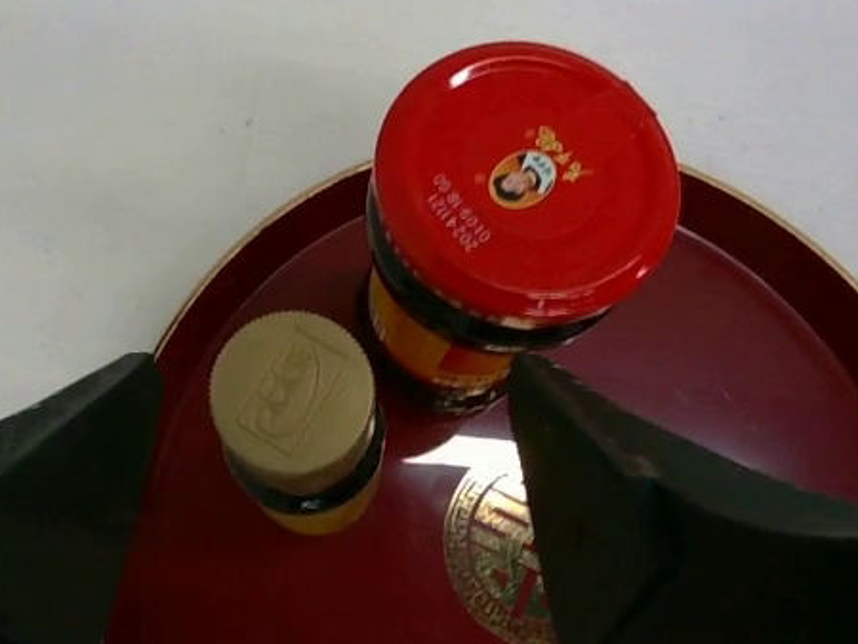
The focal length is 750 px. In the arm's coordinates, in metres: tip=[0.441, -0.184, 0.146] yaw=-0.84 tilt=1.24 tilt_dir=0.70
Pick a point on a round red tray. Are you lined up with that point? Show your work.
Round red tray: pixel (330, 641)
Where the gripper would land if it went straight down: (330, 371)
Error right in the picture ≈ 0.007 m
Error up in the picture ≈ -0.061 m
Picture right, in the arm's axes = (cos(yaw), sin(yaw)) = (cos(-0.84), sin(-0.84)) = (0.667, -0.745)
Picture up, in the arm's axes = (-sin(yaw), cos(yaw)) = (0.745, 0.667)
Move = error right × picture right + error up × picture up = 0.007 × (0.667, -0.745) + (-0.061) × (0.745, 0.667) = (-0.041, -0.046) m
Target = tip + move = (0.441, -0.184) + (-0.041, -0.046) = (0.400, -0.230) m
Distance to move = √((-0.041)² + (-0.046)²) = 0.062 m
Lined up (within 0.02 m)? 0.062 ≥ 0.02, so no
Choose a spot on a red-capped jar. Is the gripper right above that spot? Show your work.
Red-capped jar: pixel (521, 183)
Where the gripper would land if it went straight down: (330, 371)
Error right in the picture ≈ 0.040 m
Error up in the picture ≈ 0.038 m
Picture right, in the arm's axes = (cos(yaw), sin(yaw)) = (cos(-0.84), sin(-0.84)) = (0.667, -0.745)
Picture up, in the arm's axes = (-sin(yaw), cos(yaw)) = (0.745, 0.667)
Move = error right × picture right + error up × picture up = 0.040 × (0.667, -0.745) + 0.038 × (0.745, 0.667) = (0.055, -0.004) m
Target = tip + move = (0.441, -0.184) + (0.055, -0.004) = (0.496, -0.188) m
Distance to move = √(0.055² + (-0.004)²) = 0.055 m
Lined up (within 0.02 m)? 0.055 ≥ 0.02, so no
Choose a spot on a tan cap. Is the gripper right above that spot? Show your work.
Tan cap: pixel (298, 393)
Where the gripper would land if it went straight down: (330, 371)
Error right in the picture ≈ -0.007 m
Error up in the picture ≈ -0.010 m
Picture right, in the arm's axes = (cos(yaw), sin(yaw)) = (cos(-0.84), sin(-0.84)) = (0.667, -0.745)
Picture up, in the arm's axes = (-sin(yaw), cos(yaw)) = (0.745, 0.667)
Move = error right × picture right + error up × picture up = -0.007 × (0.667, -0.745) + (-0.010) × (0.745, 0.667) = (-0.012, -0.001) m
Target = tip + move = (0.441, -0.184) + (-0.012, -0.001) = (0.429, -0.185) m
Distance to move = √((-0.012)² + (-0.001)²) = 0.012 m
Lined up (within 0.02 m)? 0.012 < 0.02, so yes
